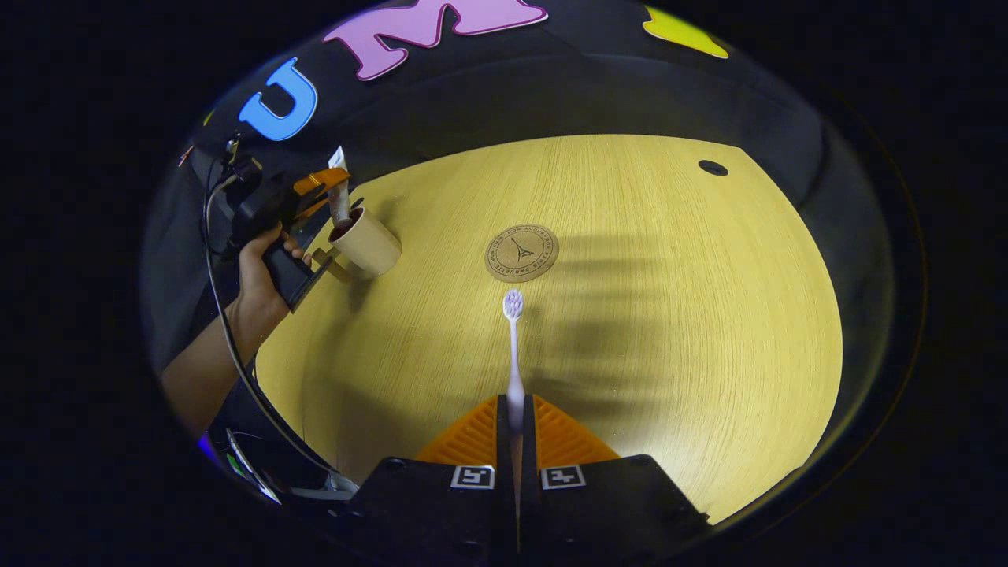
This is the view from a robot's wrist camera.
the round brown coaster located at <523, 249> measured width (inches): 3.7
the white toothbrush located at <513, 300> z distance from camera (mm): 186
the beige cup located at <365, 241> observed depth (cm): 33.0
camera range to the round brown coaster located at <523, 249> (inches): 12.3
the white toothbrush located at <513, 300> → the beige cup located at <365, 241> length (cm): 27.3
